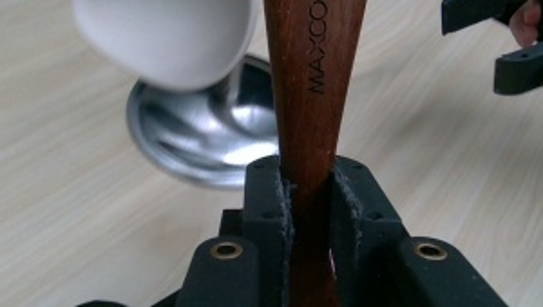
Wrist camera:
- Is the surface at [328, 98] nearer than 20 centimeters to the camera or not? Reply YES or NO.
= YES
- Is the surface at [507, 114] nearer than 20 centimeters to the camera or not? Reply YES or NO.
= NO
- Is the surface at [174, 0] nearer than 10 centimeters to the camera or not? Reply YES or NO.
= NO
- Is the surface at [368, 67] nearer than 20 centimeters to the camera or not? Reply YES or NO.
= NO
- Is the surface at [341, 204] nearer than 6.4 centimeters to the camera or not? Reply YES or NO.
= NO
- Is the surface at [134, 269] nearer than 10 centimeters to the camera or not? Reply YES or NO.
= NO
